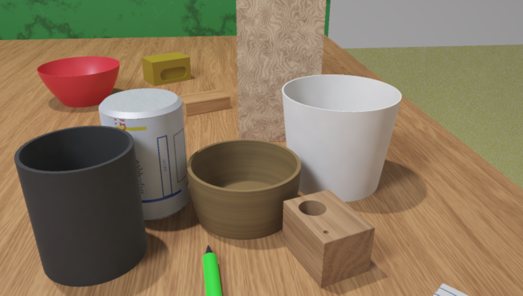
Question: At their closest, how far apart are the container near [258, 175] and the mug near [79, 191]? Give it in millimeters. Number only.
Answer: 45

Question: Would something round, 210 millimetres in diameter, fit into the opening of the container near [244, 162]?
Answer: nope

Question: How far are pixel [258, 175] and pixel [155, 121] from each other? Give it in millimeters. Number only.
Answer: 138

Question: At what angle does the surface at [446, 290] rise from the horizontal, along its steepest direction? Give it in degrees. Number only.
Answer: 0

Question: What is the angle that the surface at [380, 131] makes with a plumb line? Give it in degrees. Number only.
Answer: 6

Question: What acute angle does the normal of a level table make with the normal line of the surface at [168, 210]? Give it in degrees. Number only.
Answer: 90

